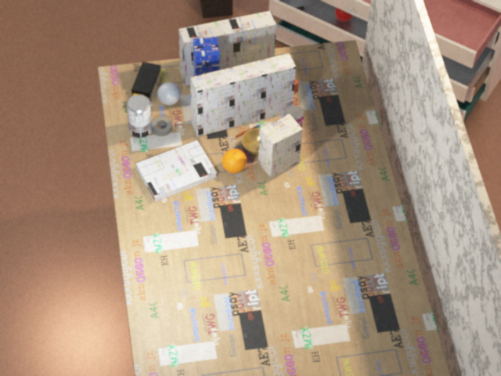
the box at x=232, y=41-the surface at x=174, y=29 closer to camera = box at x=232, y=41
the book at x=176, y=170-the surface at x=79, y=49 closer to camera = book at x=176, y=170
the can at x=139, y=116 observed depth (m) = 3.54
the surface at x=351, y=19 camera distance (m) = 4.91
the surface at x=257, y=118 camera distance (m) = 3.66
the surface at x=214, y=112 observed depth (m) = 3.57
direct distance the surface at x=174, y=29–the can at x=139, y=116 (m) = 1.66
